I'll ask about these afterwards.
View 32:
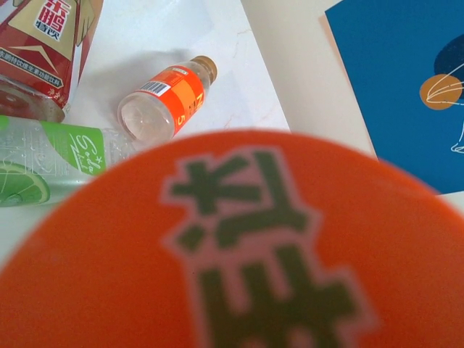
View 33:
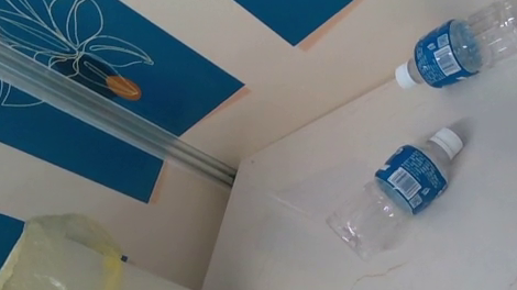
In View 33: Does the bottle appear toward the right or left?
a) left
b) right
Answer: b)
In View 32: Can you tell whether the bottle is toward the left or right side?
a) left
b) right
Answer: a)
